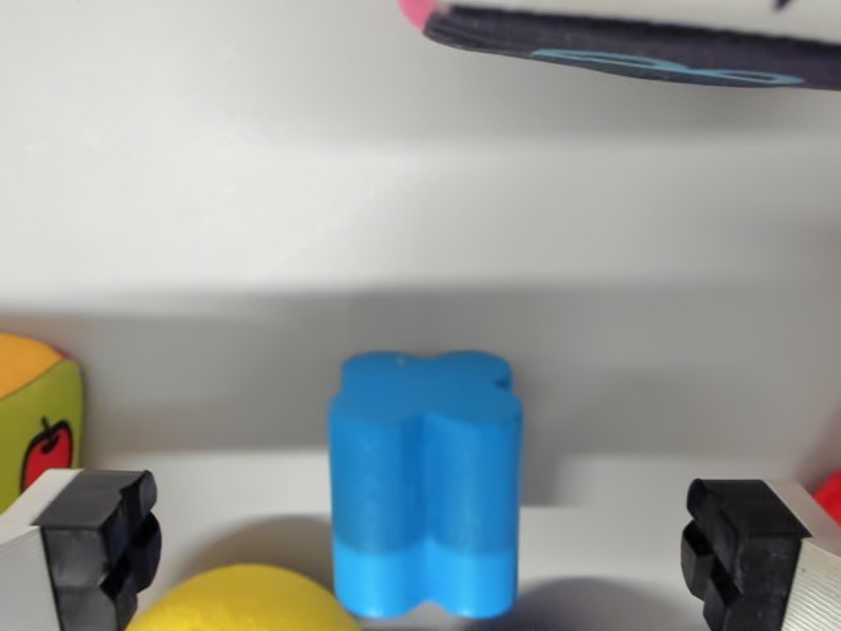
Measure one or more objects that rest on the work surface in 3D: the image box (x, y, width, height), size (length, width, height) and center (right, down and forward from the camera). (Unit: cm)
blue clover-shaped block: [330, 352, 192, 266]; [4.0, 3.4, 3.8]; [0.2, 3.1, 13.6] cm

